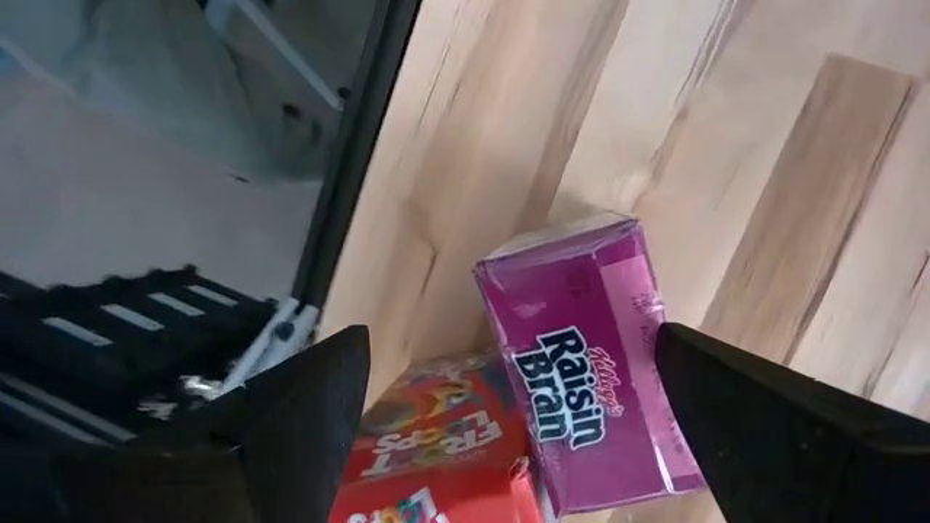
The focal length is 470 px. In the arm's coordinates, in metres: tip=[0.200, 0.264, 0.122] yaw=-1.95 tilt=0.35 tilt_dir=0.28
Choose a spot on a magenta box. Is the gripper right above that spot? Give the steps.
Magenta box: at (590, 362)
Where the gripper would land: (523, 335)
Offset right in the picture ≈ 0.016 m
Offset up in the picture ≈ -0.005 m
Picture right, in the arm's axes = (cos(yaw), sin(yaw)) = (cos(-1.95), sin(-1.95)) = (-0.370, -0.929)
Picture up, in the arm's axes = (-sin(yaw), cos(yaw)) = (0.929, -0.370)
Move = offset right · picture right + offset up · picture up = 0.016 · (-0.370, -0.929) + (-0.005) · (0.929, -0.370) = (-0.011, -0.013) m
Target = tip + move = (0.200, 0.264) + (-0.011, -0.013) = (0.189, 0.251) m
Length of the move = √((-0.011)² + (-0.013)²) = 0.017 m
Lined up (within 0.02 m)? 0.017 < 0.02, so yes
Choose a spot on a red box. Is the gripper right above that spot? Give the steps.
Red box: at (435, 465)
Where the gripper would land: (523, 335)
Offset right in the picture ≈ -0.025 m
Offset up in the picture ≈ -0.040 m
Picture right, in the arm's axes = (cos(yaw), sin(yaw)) = (cos(-1.95), sin(-1.95)) = (-0.370, -0.929)
Picture up, in the arm's axes = (-sin(yaw), cos(yaw)) = (0.929, -0.370)
Move = offset right · picture right + offset up · picture up = -0.025 · (-0.370, -0.929) + (-0.040) · (0.929, -0.370) = (-0.028, 0.038) m
Target = tip + move = (0.200, 0.264) + (-0.028, 0.038) = (0.172, 0.302) m
Length of the move = √((-0.028)² + 0.038²) = 0.047 m
Lined up (within 0.02 m)? 0.047 ≥ 0.02, so no
